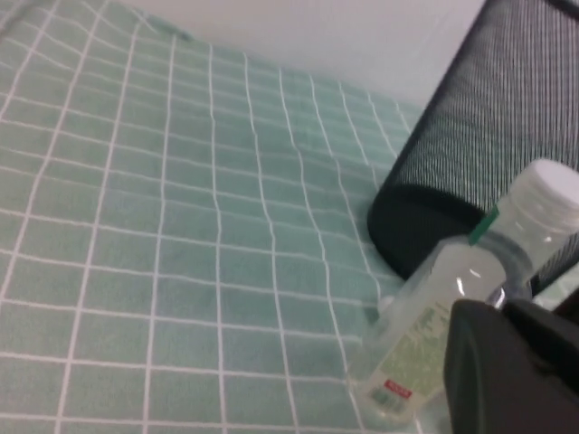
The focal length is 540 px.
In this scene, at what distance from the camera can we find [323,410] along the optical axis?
374mm

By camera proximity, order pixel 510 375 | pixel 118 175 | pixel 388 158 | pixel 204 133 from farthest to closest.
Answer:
pixel 388 158 > pixel 204 133 > pixel 118 175 > pixel 510 375

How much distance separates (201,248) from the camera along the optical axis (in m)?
0.445

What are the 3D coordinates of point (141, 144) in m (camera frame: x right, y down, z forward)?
(-0.138, -0.077, 0.524)

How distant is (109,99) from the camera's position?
56.0cm

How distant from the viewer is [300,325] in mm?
420

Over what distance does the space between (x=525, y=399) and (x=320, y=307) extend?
372mm

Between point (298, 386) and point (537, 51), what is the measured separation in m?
0.288

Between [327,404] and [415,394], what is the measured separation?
6.1 centimetres

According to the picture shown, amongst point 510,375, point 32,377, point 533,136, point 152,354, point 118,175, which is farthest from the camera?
point 118,175

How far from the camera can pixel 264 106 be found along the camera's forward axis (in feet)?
2.159

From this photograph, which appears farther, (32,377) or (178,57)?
(178,57)

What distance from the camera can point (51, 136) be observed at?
489 mm

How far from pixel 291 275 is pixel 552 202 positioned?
233mm

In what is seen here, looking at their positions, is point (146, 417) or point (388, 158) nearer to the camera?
point (146, 417)

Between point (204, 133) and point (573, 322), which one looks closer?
point (573, 322)

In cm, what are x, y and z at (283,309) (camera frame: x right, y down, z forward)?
(-0.2, 6.7, 42.6)

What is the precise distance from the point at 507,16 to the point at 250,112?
1.030ft

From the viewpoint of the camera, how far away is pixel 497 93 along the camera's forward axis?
1.376ft

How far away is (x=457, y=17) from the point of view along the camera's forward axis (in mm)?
757

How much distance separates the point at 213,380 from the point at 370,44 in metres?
0.572

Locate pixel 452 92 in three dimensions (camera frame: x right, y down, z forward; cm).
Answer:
(13.6, -10.8, 44.7)

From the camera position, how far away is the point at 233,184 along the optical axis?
52.2 centimetres
